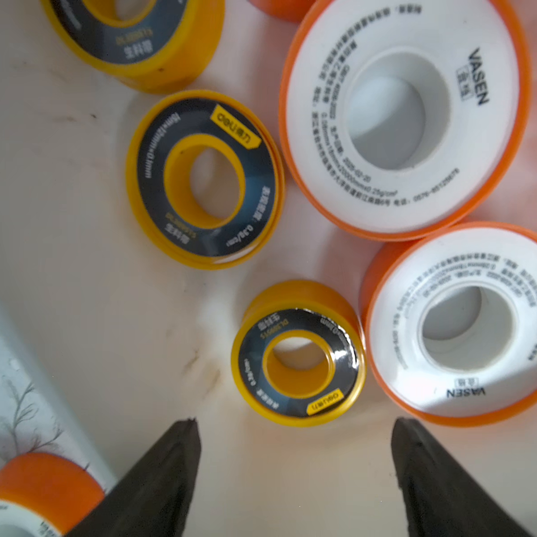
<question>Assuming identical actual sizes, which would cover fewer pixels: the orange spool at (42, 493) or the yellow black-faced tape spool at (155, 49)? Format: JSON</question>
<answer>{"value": "the orange spool"}</answer>
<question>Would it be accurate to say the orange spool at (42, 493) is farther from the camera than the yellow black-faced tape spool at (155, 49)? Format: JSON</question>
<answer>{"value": "yes"}</answer>
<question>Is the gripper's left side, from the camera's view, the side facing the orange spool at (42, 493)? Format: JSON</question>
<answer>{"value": "yes"}</answer>
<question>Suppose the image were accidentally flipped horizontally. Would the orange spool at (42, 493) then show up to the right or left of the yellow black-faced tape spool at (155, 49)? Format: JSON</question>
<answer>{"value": "right"}</answer>
